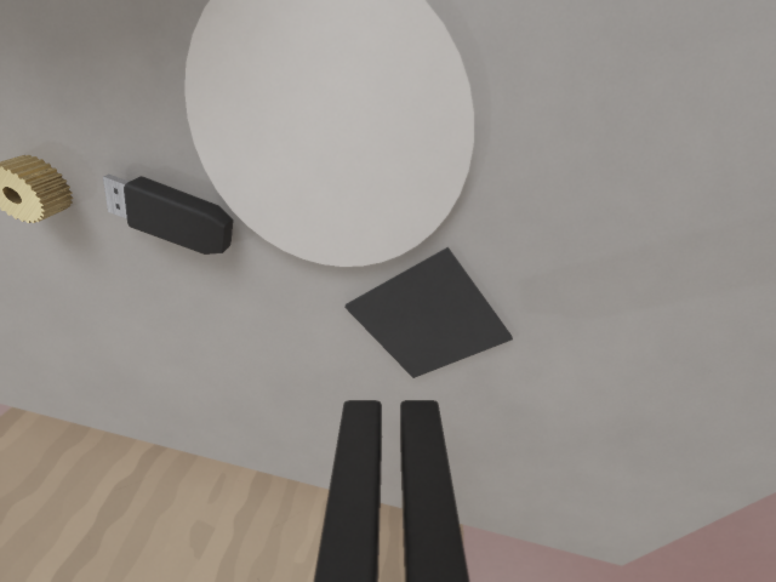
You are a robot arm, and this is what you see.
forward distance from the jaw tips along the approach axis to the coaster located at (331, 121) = 2.7 centimeters
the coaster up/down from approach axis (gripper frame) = up by 8.7 centimeters
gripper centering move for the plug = left by 7.7 centimeters, up by 5.8 centimeters
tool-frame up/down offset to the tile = up by 1.6 centimeters
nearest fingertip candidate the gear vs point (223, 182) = point (223, 182)
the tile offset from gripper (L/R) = right by 1.6 centimeters
